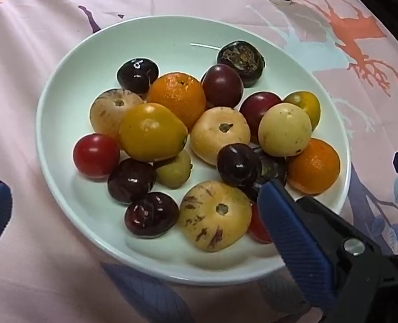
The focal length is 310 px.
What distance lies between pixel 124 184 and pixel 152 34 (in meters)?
0.167

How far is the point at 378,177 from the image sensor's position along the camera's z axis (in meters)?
0.277

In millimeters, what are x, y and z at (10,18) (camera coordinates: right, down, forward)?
(-215, -159, 276)

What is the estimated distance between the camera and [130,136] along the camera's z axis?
0.184m

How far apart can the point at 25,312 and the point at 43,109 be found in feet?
0.475

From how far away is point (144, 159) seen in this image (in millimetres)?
191

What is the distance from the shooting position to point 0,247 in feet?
0.561

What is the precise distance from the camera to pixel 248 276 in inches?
6.82

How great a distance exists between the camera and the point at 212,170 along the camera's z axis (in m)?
0.239

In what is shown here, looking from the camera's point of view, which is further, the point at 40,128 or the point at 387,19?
the point at 387,19

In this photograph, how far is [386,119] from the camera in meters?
0.323

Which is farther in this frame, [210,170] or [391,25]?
[391,25]

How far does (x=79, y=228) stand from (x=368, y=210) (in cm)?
24.4

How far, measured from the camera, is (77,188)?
19.4 centimetres

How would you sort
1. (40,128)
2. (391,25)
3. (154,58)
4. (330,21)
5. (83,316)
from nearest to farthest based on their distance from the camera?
(83,316) → (40,128) → (154,58) → (330,21) → (391,25)

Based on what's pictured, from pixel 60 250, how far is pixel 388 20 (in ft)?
3.984

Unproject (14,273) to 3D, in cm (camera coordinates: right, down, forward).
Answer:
(-11.3, 8.0, 16.6)

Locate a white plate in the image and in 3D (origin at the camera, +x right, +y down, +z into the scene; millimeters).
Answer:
[84,57], at (-98, -88, 241)
